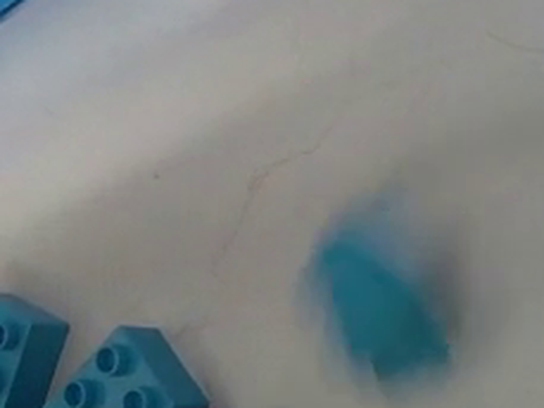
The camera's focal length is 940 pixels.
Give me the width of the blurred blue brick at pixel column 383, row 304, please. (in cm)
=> 3.1 centimeters
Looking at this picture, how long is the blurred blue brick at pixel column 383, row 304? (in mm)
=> 49 millimeters
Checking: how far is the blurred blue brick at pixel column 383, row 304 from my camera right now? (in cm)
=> 25.1 centimeters
